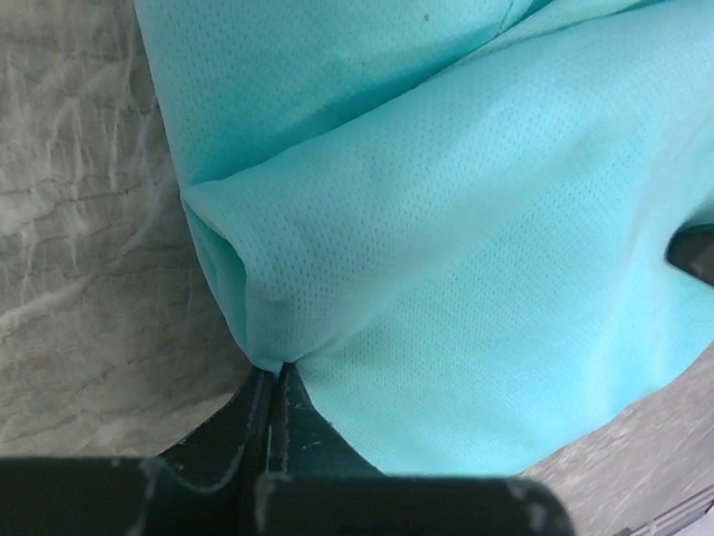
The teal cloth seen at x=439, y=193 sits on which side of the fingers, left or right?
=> right
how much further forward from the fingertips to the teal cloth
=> about 0.7 centimetres
